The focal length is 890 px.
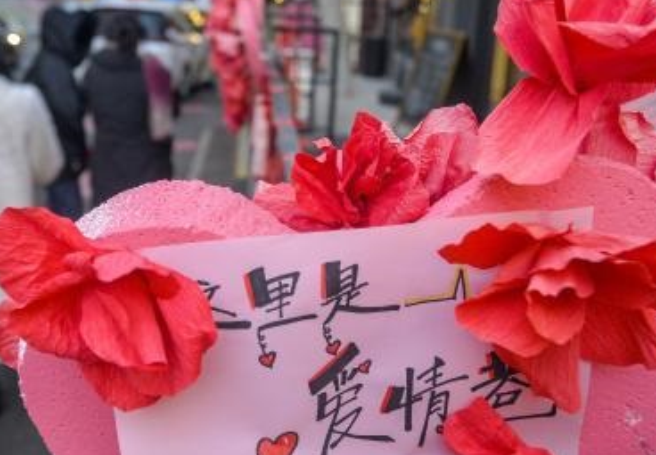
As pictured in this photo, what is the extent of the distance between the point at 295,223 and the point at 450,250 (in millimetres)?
223

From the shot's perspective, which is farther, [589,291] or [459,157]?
[459,157]

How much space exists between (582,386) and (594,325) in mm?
152

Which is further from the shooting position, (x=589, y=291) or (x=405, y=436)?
(x=405, y=436)

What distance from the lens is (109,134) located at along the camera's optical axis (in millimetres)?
5168

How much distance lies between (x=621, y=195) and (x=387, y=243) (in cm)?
30

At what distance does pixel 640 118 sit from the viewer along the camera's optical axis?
1263 mm

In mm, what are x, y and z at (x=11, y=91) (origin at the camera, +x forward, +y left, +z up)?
(3812, 1364, 583)

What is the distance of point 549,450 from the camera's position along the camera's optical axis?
1.18 meters

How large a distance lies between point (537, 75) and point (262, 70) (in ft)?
15.0

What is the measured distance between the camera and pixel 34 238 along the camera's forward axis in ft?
3.01

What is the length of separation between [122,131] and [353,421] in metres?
4.29

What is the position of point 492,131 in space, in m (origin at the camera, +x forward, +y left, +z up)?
(1.10, -0.20, 0.12)

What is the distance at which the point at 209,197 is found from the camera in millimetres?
1070

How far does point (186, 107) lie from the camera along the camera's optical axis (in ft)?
47.0

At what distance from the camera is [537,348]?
3.25ft

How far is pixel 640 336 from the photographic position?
1.03 metres

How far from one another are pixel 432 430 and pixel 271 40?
15.0m

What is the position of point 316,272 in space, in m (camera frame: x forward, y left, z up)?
(1.06, 0.01, -0.05)

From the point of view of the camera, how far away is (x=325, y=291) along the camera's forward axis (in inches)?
42.3

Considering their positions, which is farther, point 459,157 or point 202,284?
point 459,157
